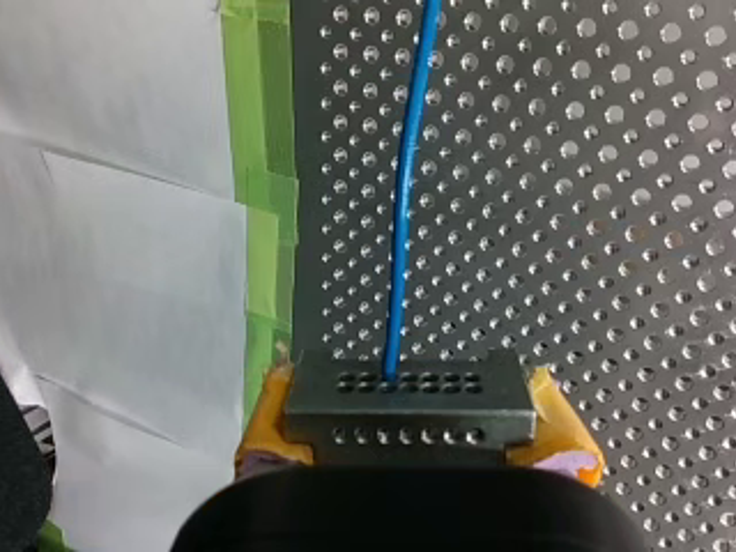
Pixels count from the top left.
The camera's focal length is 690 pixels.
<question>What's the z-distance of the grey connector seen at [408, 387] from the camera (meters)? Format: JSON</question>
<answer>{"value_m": 0.127}</answer>
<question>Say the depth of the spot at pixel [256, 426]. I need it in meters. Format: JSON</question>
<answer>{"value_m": 0.126}</answer>
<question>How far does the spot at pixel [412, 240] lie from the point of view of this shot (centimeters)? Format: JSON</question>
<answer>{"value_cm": 43.0}</answer>
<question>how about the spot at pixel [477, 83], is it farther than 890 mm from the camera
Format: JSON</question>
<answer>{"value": false}</answer>
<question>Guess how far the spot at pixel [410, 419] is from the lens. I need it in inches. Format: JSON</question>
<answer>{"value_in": 4.7}</answer>
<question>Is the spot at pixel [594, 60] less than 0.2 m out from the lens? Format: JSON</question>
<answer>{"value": false}</answer>
